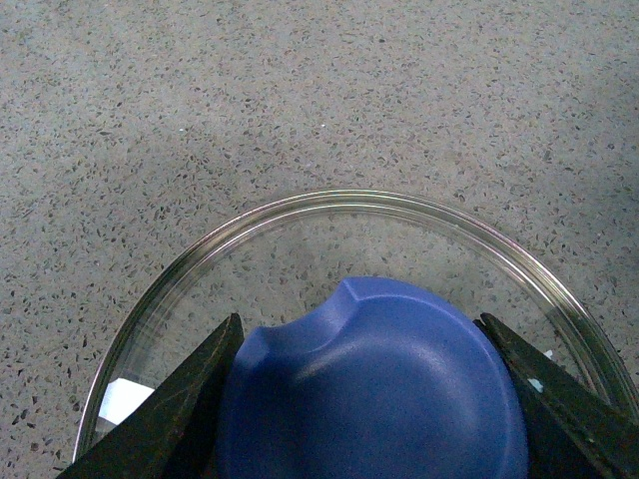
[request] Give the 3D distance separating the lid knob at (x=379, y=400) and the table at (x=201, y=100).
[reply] 171 mm or so.
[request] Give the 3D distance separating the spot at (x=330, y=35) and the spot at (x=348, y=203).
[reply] 121 mm or so.
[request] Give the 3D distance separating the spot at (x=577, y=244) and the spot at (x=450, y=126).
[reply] 75 mm or so.
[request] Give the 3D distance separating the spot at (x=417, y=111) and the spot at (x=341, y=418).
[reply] 154 mm or so.
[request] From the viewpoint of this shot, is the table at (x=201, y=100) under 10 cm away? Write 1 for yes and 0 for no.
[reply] 0
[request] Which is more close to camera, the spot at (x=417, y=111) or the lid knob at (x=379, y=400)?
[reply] The lid knob at (x=379, y=400) sits closer.
